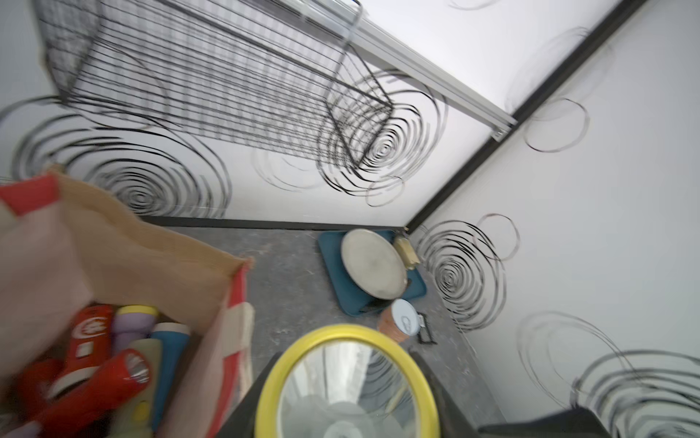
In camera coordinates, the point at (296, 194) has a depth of 59.9 centimeters.
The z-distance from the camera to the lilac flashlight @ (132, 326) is 32.4 centimeters.
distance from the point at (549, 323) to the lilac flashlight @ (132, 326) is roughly 80.8 centimeters
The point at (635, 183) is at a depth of 47.3 centimeters.
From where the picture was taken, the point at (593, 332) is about 51.3 centimeters away.
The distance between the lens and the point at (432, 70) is 42.5 centimeters.
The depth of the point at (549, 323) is 57.4 centimeters.
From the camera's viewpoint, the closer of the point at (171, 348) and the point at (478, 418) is the point at (171, 348).
